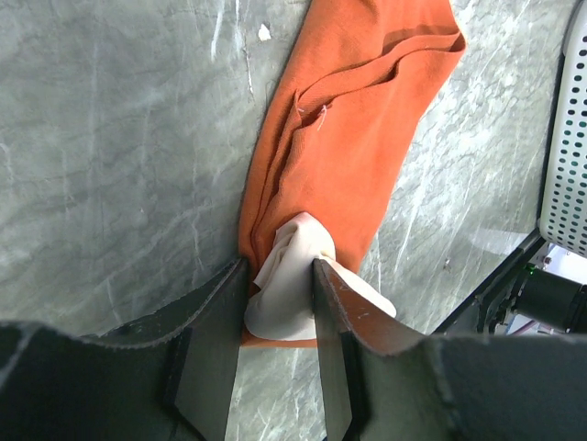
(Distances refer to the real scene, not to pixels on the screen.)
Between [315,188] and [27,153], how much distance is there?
10.2 centimetres

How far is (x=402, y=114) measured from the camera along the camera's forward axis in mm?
180

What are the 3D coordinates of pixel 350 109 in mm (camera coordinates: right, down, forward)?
(25, -48, 154)

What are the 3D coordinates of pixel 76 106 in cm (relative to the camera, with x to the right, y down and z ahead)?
(-5.9, -3.2, 9.7)

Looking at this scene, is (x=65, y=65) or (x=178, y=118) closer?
(x=65, y=65)

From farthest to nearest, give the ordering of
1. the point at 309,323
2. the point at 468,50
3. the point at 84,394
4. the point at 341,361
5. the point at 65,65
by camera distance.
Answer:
the point at 468,50 → the point at 309,323 → the point at 65,65 → the point at 341,361 → the point at 84,394

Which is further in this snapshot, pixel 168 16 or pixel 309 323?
pixel 309 323

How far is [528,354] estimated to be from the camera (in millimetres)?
32

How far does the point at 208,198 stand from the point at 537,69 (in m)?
0.321

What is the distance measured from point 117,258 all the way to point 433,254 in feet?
0.765

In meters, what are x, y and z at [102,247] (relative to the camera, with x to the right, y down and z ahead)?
(-0.060, 0.008, 0.113)

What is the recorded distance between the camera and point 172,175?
0.121 m

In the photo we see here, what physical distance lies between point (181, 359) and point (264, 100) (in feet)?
0.327

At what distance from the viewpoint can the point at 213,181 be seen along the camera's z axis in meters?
0.132

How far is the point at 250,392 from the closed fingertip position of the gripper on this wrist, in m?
0.078

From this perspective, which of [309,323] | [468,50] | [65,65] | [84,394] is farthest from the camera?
[468,50]

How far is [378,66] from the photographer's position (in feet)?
0.510

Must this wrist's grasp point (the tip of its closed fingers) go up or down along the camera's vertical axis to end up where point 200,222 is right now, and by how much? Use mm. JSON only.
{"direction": "up", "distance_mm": 18}

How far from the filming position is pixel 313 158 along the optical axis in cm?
14.9

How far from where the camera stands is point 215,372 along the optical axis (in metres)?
0.097

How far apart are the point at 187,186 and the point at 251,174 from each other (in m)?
0.026

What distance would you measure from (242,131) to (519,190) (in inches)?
13.83

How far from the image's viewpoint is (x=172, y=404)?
64 mm

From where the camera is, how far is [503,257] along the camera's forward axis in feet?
1.337

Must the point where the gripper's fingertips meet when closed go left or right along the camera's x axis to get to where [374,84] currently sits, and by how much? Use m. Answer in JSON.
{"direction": "right", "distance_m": 0.042}

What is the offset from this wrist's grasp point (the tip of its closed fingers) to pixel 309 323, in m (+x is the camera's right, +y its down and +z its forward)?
(0.013, 0.025, 0.001)

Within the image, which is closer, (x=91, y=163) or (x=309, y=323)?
(x=91, y=163)
